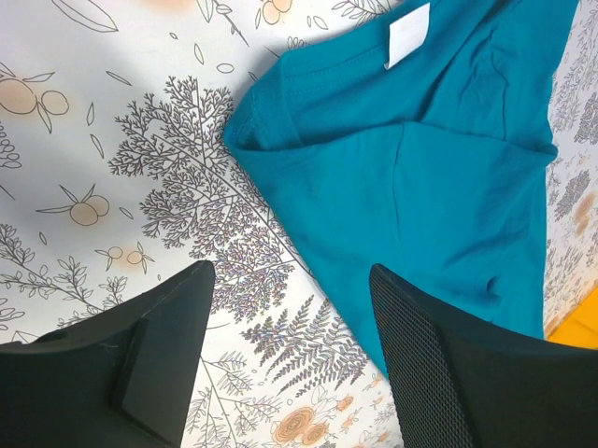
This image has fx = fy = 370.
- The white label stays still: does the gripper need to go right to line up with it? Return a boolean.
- True
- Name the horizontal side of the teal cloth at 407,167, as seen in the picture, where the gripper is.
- Left
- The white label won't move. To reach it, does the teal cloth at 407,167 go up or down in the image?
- Up
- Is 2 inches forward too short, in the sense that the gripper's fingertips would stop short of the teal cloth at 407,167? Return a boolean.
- True
